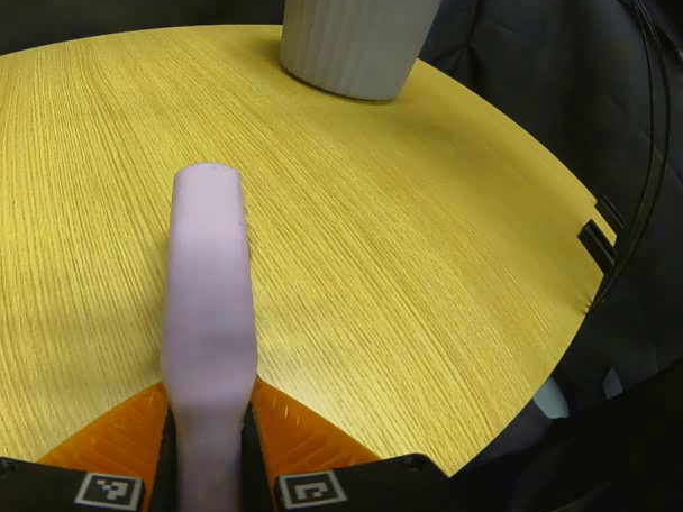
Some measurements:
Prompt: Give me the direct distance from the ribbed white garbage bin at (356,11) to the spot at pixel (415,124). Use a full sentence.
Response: The Euclidean distance from the ribbed white garbage bin at (356,11) to the spot at pixel (415,124) measures 16.3 centimeters.

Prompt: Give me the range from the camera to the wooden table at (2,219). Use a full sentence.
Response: Relative to the camera, the wooden table at (2,219) sits at a depth of 15.7 centimeters.

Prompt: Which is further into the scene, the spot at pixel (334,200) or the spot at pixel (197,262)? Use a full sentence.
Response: As for the spot at pixel (334,200) and the spot at pixel (197,262), the farther away is the spot at pixel (334,200).

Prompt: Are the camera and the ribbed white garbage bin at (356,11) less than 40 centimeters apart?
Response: Yes.

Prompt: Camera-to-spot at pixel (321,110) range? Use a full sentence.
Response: In camera coordinates, the spot at pixel (321,110) has a depth of 34.9 centimeters.

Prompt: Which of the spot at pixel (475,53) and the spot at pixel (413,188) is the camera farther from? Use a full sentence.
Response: Of the two, the spot at pixel (475,53) and the spot at pixel (413,188), the farther is the spot at pixel (475,53).

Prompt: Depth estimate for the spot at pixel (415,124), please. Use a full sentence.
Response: The scene depth at the spot at pixel (415,124) is 39.7 centimeters.

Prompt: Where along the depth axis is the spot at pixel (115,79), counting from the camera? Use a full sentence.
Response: From where the picture was taken, the spot at pixel (115,79) is about 28.7 centimeters away.

